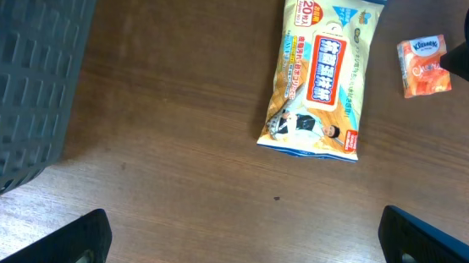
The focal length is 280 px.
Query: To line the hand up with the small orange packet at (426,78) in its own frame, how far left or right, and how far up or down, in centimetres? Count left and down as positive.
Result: [-23.6, 2.9]
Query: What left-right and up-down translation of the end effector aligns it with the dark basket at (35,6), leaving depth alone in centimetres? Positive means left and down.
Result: [19.1, -6.1]
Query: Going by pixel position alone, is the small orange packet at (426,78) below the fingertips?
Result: no
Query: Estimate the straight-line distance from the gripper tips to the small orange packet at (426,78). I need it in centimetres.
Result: 36.7
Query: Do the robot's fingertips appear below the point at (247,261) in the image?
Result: no
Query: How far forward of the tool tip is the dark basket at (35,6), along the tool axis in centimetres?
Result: 19.6
